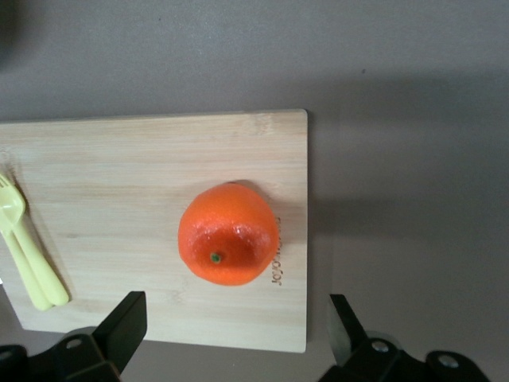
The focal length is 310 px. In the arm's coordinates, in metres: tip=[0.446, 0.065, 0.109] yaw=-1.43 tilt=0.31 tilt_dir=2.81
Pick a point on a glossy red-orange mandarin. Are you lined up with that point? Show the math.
Glossy red-orange mandarin: at (230, 233)
Going straight down, the gripper lands at: (252, 258)
Gap right in the image: about -0.014 m
Gap up in the image: about 0.019 m
Image right, in the arm's axes = (cos(yaw), sin(yaw)) = (cos(-1.43), sin(-1.43)) = (0.140, -0.990)
Image up, in the arm's axes = (-sin(yaw), cos(yaw)) = (0.990, 0.140)
Move = gap right * image right + gap up * image up = -0.014 * (0.140, -0.990) + 0.019 * (0.990, 0.140) = (0.017, 0.017) m
Target = tip + move = (0.446, 0.065) + (0.017, 0.017) = (0.463, 0.082) m
Distance to move = sqrt(0.017^2 + 0.017^2) = 0.024 m
Lined up (within 0.02 m)? 0.024 >= 0.02, so no
